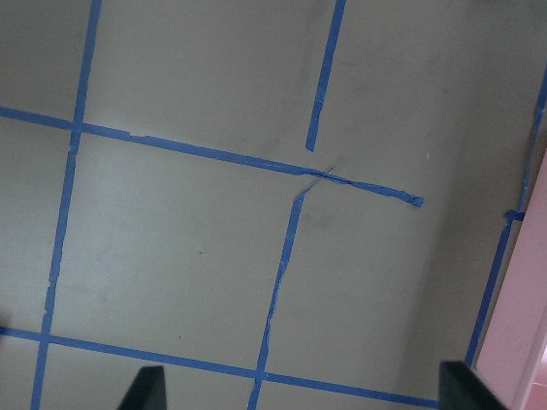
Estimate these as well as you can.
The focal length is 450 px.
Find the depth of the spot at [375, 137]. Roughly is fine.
Estimated at 0.48 meters.
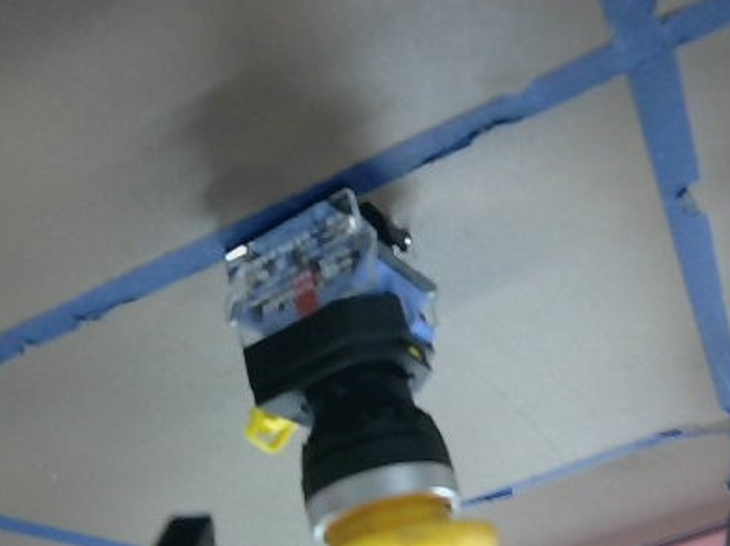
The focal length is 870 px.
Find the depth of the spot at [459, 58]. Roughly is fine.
Estimated at 0.16 meters.
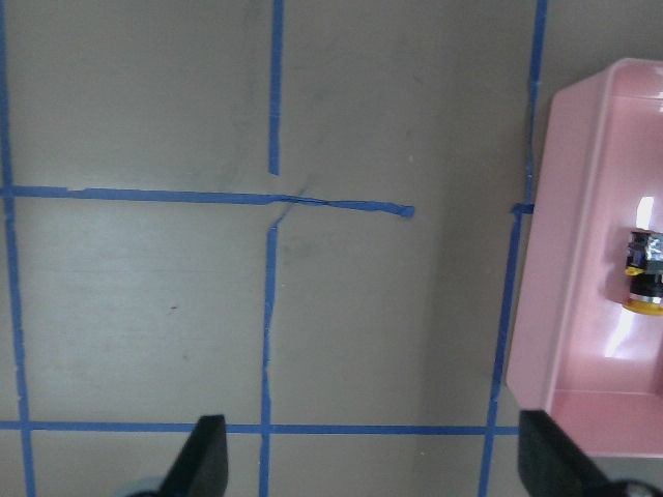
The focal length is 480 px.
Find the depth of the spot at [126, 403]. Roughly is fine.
Estimated at 0.48 meters.
